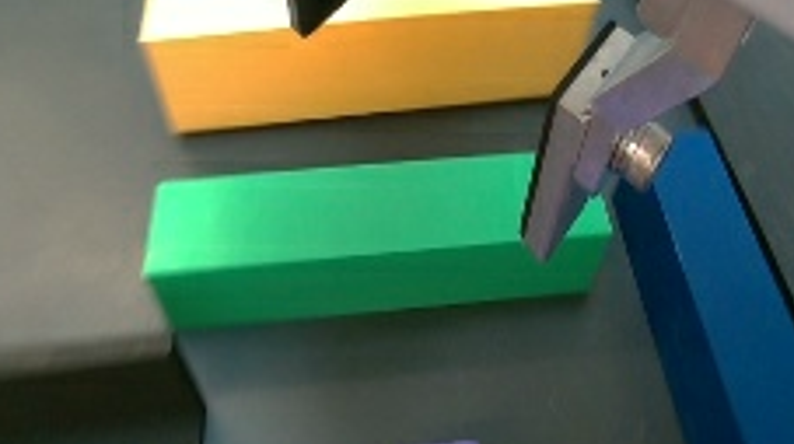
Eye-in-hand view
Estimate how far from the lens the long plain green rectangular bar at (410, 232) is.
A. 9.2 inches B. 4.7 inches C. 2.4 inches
A
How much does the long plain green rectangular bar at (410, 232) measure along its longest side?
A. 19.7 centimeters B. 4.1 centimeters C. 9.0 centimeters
A
